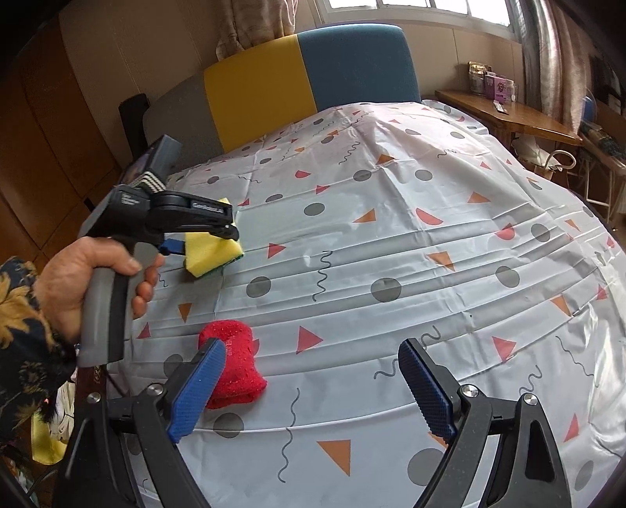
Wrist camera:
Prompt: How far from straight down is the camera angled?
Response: Around 46°

